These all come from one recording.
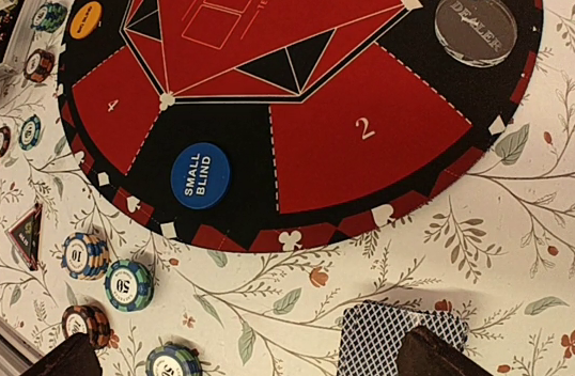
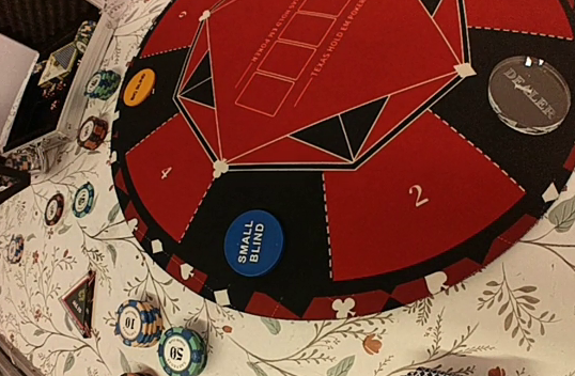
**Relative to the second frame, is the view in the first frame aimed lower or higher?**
lower

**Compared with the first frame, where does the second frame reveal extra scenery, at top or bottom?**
top

